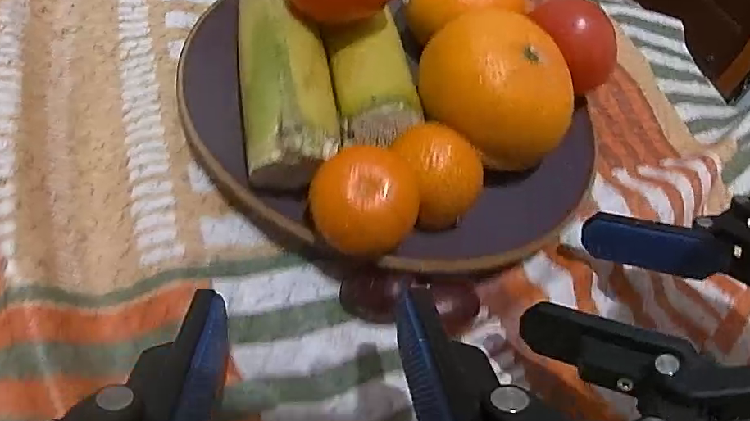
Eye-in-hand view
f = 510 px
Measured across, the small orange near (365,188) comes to 3.4 centimetres.
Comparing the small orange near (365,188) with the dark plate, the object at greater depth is the dark plate.
